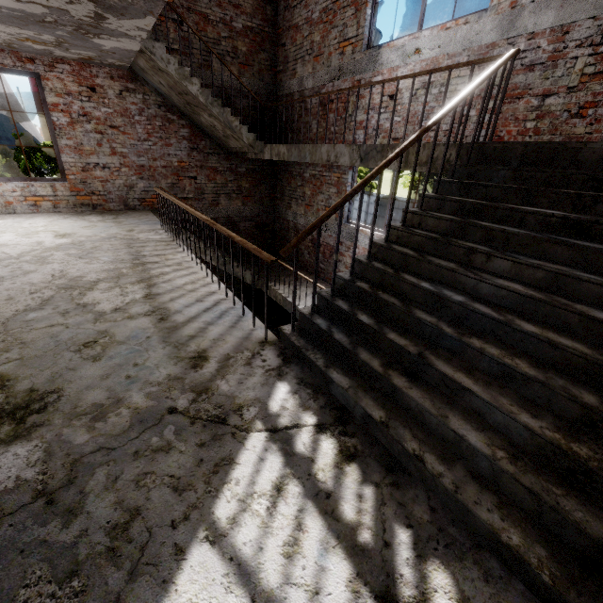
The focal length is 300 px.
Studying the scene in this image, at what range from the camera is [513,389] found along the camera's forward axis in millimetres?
1721

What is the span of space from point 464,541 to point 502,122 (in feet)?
17.3

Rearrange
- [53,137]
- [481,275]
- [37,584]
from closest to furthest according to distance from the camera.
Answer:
[37,584] → [481,275] → [53,137]

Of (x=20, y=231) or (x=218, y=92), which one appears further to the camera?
(x=218, y=92)

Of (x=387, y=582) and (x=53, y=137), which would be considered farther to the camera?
(x=53, y=137)

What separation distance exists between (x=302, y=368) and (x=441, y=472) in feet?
3.96

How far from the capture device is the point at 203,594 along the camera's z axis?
1.18m

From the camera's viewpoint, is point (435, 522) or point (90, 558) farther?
point (435, 522)

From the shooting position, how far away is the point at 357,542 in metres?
1.37

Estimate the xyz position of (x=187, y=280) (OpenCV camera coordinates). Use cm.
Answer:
(-152, -28, 403)

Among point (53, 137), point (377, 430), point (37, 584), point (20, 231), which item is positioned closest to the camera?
point (37, 584)

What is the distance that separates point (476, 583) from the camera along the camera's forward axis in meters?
1.26

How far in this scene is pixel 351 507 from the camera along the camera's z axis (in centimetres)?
150

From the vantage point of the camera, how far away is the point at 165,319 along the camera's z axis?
10.0 ft

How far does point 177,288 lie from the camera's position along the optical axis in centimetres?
377

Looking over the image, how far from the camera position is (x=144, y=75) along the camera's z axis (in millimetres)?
7051

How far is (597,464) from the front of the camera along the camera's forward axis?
51.3 inches

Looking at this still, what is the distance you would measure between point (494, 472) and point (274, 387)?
4.58 ft

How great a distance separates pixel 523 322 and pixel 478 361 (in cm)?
36

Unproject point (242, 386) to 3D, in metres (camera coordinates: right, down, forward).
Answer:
(-0.44, 0.63, 2.24)

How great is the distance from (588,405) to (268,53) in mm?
10690

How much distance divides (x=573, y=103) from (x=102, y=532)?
601cm

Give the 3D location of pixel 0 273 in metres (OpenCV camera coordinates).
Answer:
(-3.89, -0.36, 3.89)
